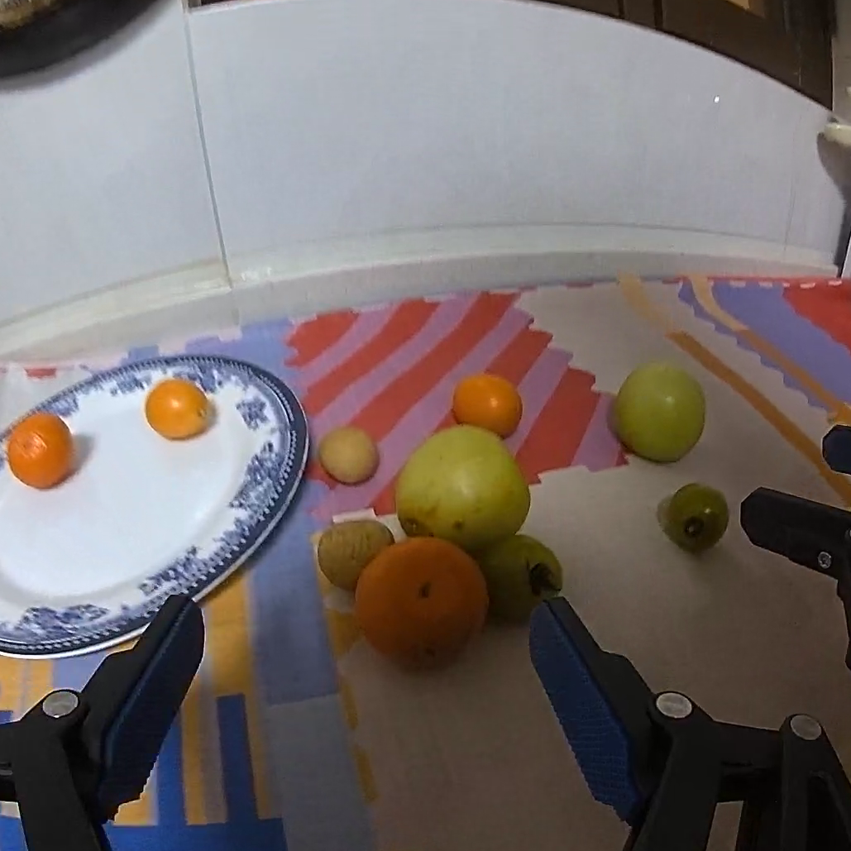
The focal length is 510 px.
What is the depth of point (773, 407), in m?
0.253
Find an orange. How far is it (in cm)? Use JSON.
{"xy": [423, 602], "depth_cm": 14.3}
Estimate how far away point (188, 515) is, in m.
0.220
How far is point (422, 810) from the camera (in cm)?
12.3
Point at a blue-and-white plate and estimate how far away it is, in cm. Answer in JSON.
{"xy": [64, 569], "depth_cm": 19.9}
